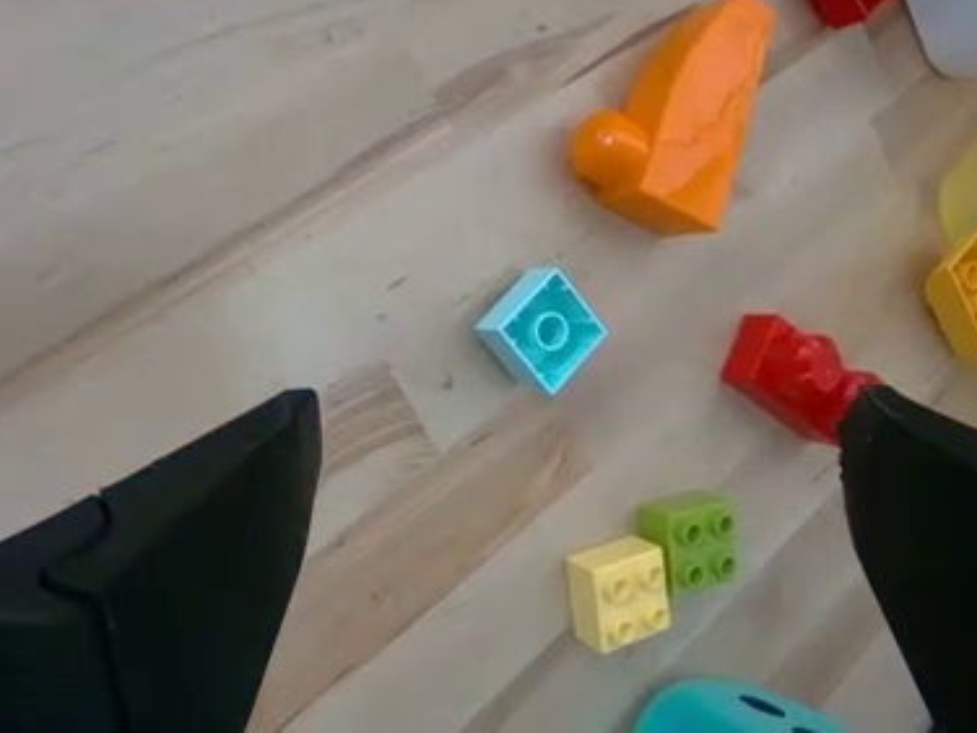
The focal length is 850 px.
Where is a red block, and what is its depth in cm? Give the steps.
Pixel: (786, 370)
Endpoints: (771, 411), (823, 336)
Size in pixels = sqrt((823 - 771)^2 + (411 - 336)^2) = 91 px
True size: about 3.8 cm
Depth = focal length * true size / size in pixels = 850 * 3.8 / 91 = 35.5 cm
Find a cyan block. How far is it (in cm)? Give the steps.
Pixel: (541, 331)
Endpoints: (506, 293), (578, 365)
Size in pixels = sqrt((578 - 506)^2 + (365 - 293)^2) = 102 px
True size: about 3.6 cm
Depth = focal length * true size / size in pixels = 850 * 3.6 / 102 = 30.0 cm
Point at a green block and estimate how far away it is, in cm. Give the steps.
Pixel: (687, 521)
Endpoints: (678, 494), (704, 590)
Size in pixels = sqrt((704 - 678)^2 + (590 - 494)^2) = 99 px
True size: about 3.6 cm
Depth = focal length * true size / size in pixels = 850 * 3.6 / 99 = 30.9 cm
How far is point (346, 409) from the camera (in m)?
0.28
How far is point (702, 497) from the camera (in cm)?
33.7
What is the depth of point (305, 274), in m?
0.28
